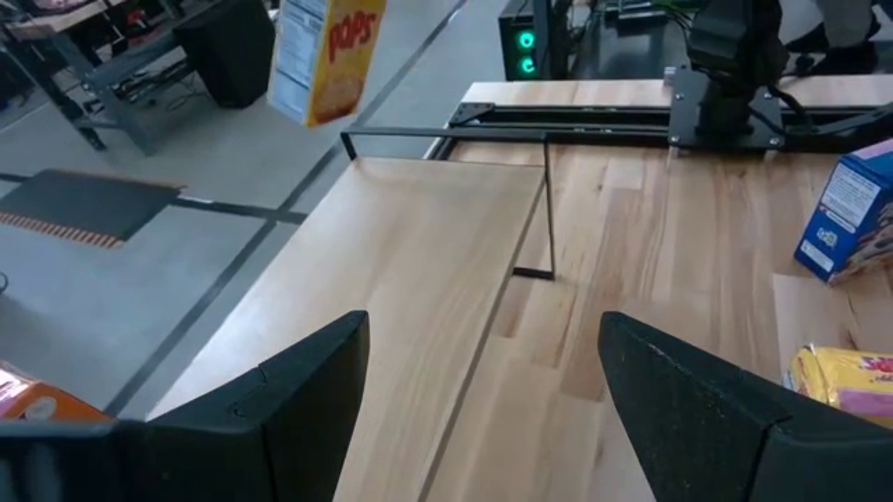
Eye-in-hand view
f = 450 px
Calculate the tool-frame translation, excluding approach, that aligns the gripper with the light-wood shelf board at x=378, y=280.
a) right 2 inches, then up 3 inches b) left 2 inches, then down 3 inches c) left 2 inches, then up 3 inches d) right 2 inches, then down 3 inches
b) left 2 inches, then down 3 inches
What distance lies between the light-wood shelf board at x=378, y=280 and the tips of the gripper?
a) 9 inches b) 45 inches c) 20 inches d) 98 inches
a) 9 inches
